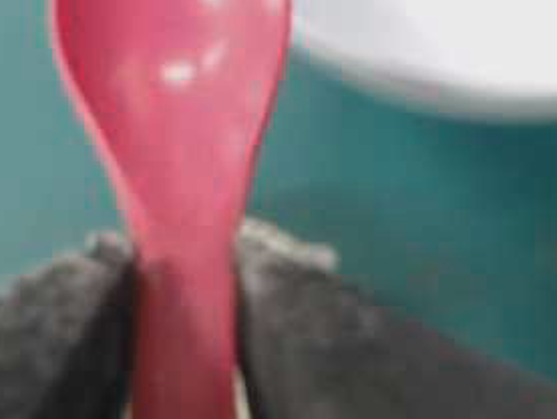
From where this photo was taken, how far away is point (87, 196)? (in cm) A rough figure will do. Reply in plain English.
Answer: Maybe 33 centimetres.
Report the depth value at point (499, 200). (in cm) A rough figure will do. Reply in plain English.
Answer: That's 31 centimetres.
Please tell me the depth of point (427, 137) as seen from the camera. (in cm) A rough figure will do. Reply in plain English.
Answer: It's roughly 32 centimetres from the lens.
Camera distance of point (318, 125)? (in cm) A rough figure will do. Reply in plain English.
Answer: Roughly 33 centimetres from the viewpoint.
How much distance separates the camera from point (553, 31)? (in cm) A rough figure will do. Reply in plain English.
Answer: I'd say 32 centimetres.
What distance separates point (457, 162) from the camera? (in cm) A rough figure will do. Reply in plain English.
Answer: Around 32 centimetres.
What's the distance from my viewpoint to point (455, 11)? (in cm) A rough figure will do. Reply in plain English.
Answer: Point (455, 11) sits about 32 centimetres away.
